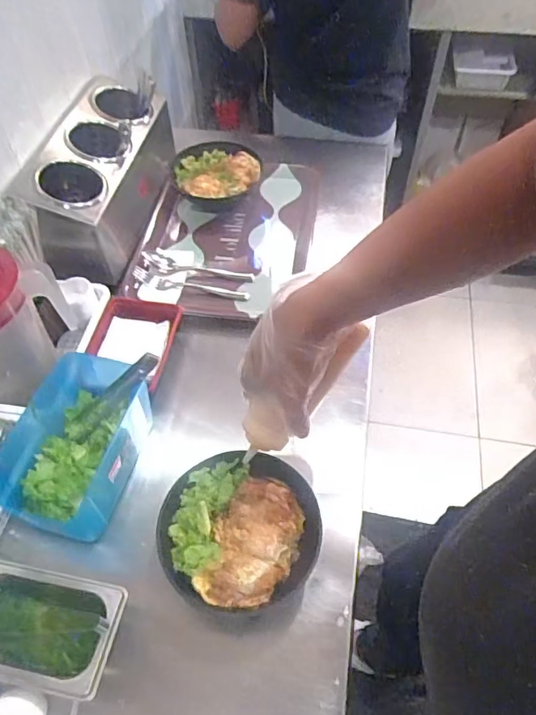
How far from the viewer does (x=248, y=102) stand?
6.105ft

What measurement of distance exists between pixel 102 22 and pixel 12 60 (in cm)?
43.5

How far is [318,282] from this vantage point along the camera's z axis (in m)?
0.48

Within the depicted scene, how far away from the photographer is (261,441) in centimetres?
56.3

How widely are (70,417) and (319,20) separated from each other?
113.9 cm

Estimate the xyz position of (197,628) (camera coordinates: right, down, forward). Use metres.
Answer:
(-0.084, 0.321, 0.592)

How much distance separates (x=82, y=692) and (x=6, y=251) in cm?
51.2

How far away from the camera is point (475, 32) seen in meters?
1.37

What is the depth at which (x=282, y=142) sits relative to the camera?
1.17 m

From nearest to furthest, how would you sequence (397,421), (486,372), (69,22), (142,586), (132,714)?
(132,714), (142,586), (69,22), (397,421), (486,372)

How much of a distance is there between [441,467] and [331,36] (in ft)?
4.01

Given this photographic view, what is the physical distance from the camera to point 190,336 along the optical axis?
821 millimetres

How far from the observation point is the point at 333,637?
565mm

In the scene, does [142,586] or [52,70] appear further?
[52,70]

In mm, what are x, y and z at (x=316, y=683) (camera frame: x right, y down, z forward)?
(52, 354, 541)

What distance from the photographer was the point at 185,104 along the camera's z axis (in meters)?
1.57

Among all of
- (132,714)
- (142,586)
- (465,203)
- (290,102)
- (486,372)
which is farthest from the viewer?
(486,372)

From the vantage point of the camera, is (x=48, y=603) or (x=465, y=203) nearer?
(x=465, y=203)

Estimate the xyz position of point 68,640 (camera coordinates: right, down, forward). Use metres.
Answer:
(-0.217, 0.306, 0.542)

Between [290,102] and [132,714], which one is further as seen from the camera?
[290,102]

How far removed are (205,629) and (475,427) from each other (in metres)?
1.23

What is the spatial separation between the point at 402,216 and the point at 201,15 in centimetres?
133.5

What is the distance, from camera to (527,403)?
1635 mm
